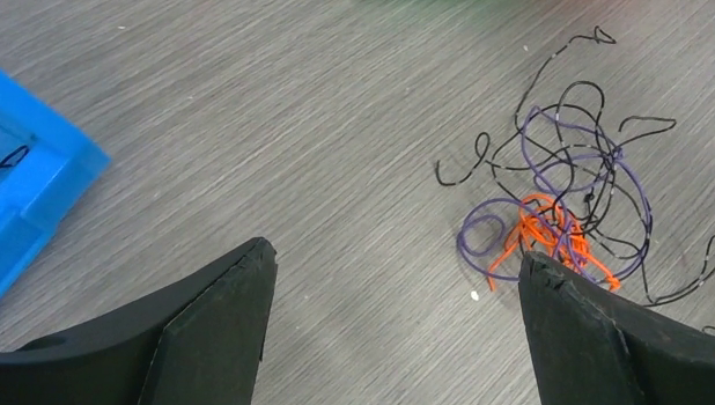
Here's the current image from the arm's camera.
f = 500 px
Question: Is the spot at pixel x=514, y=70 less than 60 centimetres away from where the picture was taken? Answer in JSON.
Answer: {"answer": true}

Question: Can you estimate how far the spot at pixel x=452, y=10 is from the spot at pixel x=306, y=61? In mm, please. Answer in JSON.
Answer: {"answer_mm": 108}

